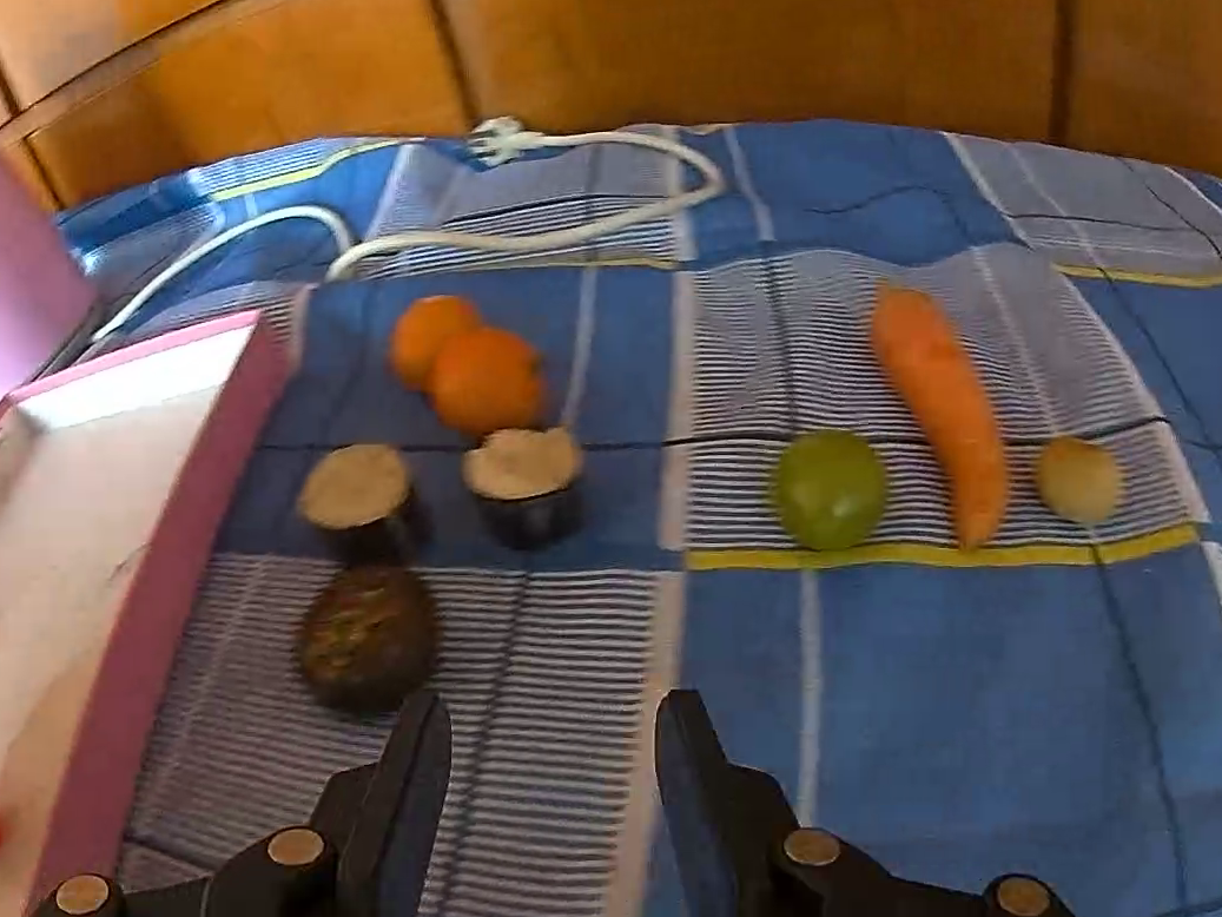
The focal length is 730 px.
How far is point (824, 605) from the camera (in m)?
0.181
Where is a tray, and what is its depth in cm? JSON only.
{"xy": [20, 637], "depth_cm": 22.5}
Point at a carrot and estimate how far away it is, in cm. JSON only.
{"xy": [923, 360], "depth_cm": 20.6}
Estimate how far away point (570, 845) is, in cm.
15.2
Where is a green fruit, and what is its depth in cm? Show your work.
Position in the image: (825, 482)
Endpoints: (829, 431), (829, 549)
Apparent size = 549 - 431 = 118 px
Physical size: about 3.2 cm
Distance from the camera = focal length * physical size / apparent size = 730 * 3.2 / 118 = 19.8 cm
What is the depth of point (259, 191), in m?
0.444
